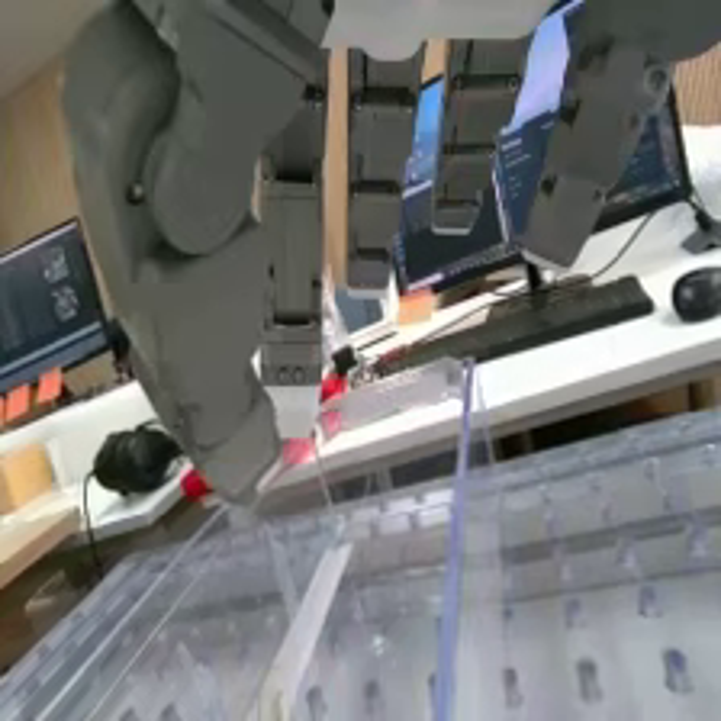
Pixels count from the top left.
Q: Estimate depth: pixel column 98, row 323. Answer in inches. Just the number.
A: 53.1
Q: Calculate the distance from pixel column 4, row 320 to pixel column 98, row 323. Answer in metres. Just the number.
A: 0.325
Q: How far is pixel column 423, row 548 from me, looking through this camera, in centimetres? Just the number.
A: 23.8
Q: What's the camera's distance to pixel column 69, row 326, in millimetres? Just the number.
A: 1363
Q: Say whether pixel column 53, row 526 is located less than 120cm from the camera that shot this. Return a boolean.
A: true
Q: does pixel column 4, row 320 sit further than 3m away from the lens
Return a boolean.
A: false
